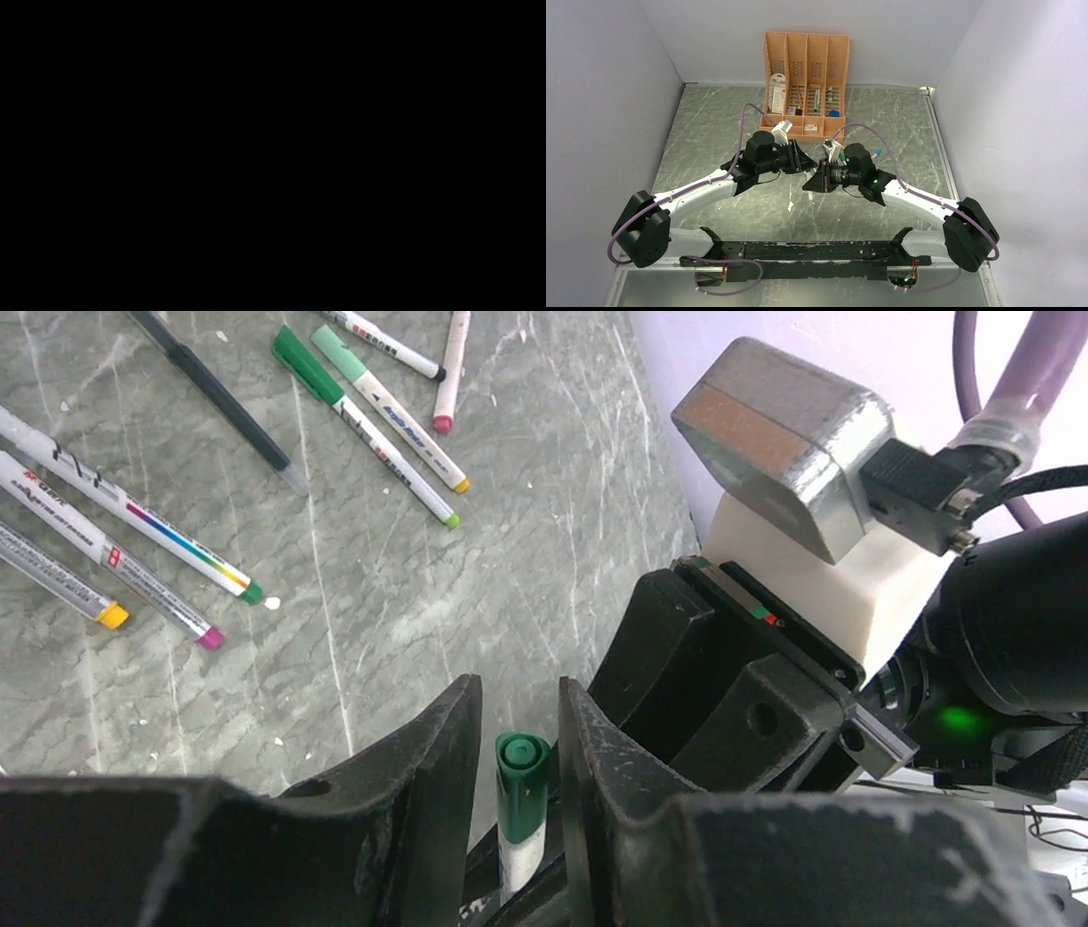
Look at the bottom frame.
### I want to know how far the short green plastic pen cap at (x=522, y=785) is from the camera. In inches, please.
5 in.

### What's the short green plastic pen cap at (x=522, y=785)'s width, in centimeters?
1 cm.

